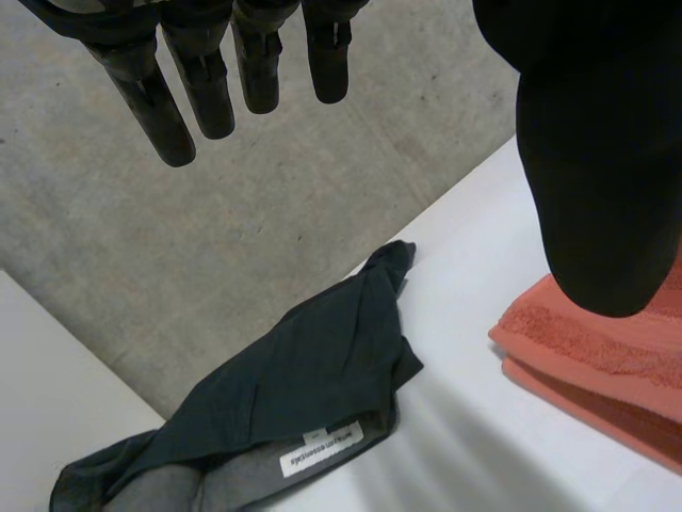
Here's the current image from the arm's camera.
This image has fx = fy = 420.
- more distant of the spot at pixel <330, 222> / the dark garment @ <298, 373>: The spot at pixel <330, 222>
